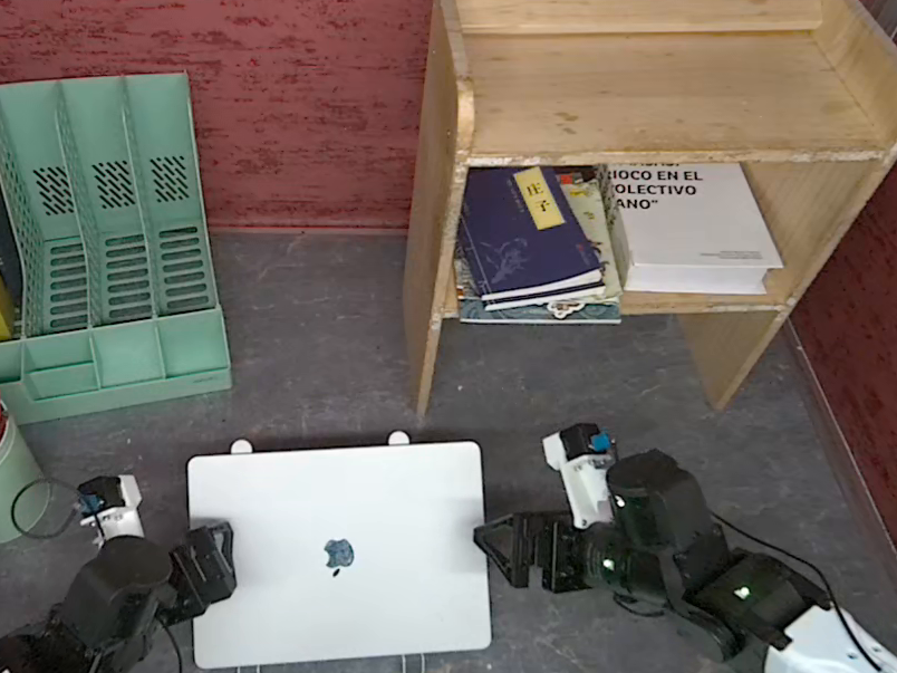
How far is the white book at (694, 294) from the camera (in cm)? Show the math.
Edges: (625, 294), (763, 294)
Actual span ≈ 14.9 cm
Span in the image = 763 - 625 = 138 px
Focal length ≈ 810 px
Depth = focal length × actual span / span in the image = 810 × 14.9 / 138 = 87.5 cm
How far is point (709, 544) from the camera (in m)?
0.624
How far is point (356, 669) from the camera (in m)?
0.841
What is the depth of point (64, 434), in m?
1.014
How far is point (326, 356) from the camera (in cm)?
109.2
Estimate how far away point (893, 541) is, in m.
0.981
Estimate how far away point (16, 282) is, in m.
1.055
